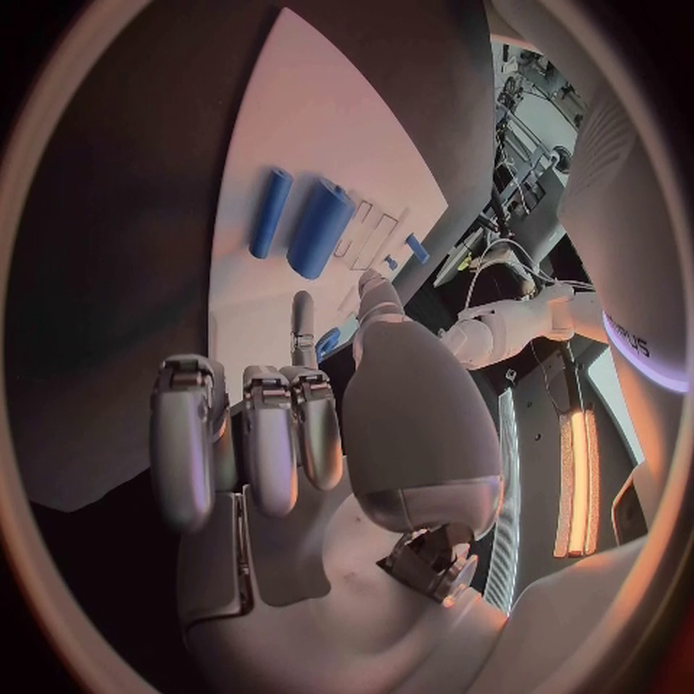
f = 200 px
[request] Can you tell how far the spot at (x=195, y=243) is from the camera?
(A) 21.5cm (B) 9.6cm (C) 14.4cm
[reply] B
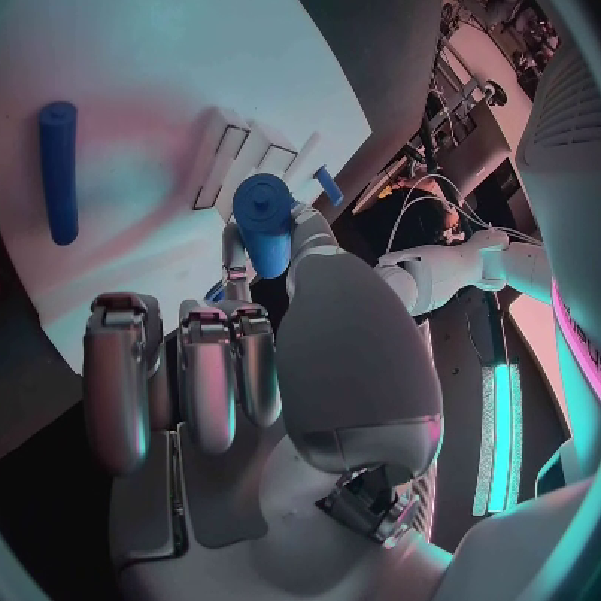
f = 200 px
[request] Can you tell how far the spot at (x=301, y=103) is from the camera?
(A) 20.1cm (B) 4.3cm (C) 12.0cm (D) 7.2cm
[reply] C
